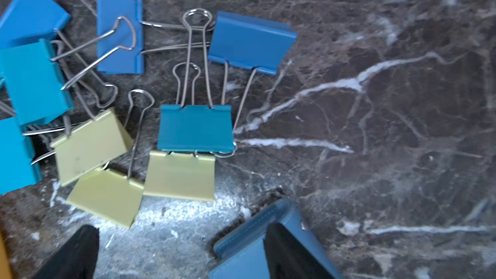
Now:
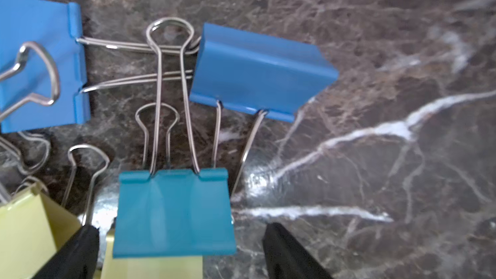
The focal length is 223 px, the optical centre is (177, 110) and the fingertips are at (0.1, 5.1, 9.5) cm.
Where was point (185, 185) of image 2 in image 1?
[203, 113]
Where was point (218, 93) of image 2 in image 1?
[226, 56]
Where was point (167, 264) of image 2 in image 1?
[191, 168]
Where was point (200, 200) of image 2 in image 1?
[214, 120]
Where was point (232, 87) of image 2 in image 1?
[234, 49]
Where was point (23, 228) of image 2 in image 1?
[104, 133]
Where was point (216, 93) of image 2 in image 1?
[224, 55]
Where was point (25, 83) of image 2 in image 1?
[115, 41]
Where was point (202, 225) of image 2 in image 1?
[215, 133]
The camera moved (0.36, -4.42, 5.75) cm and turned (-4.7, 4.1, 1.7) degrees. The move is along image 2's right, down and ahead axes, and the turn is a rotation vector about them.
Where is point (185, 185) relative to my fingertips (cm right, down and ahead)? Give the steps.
In image 1: (203, 113)
Lens distortion: small
Corrected for the turn = (203, 113) rotated by (4.7, -4.1, -1.7) degrees = (187, 94)
Shift in y = 94 - 185 = -91 px
Pixels from centre = 94 - 110 = -16 px
Depth = (focal length * move down - pixels from centre * move ahead) / shift = (223 * (-4.42) - (-16) * 5.75) / (-91) = (-985.66 - (-92)) / (-91) = -893.66 / (-91) = 9.8 cm
Right of the camera ~ 0.4 cm
Down from the camera ~ 3.1 cm
From the fingertips = (right, down, depth) - fingertips = (0.4, 3.1, 9.8) - (0.1, 5.1, 9.5) = (0.3, -2.0, 0.3) cm
Between the fingers? maybe
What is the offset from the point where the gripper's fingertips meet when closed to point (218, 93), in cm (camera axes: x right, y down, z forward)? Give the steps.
In image 1: (226, 56)
Lens distortion: small, but non-square pixels can throw off triangulation
Depth by eye ~ 9.9 cm
Right of the camera = (x - centre x) * depth / focal length = (218 - 177) * 9.9 / 223 = 1.8 cm
Down from the camera = (y - centre y) * depth / focal length = (93 - 110) * 9.9 / 223 = -0.8 cm
From the fingertips = (right, down, depth) - fingertips = (1.8, -0.8, 9.9) - (0.1, 5.1, 9.5) = (1.7, -5.9, 0.4) cm
Between the fingers? no
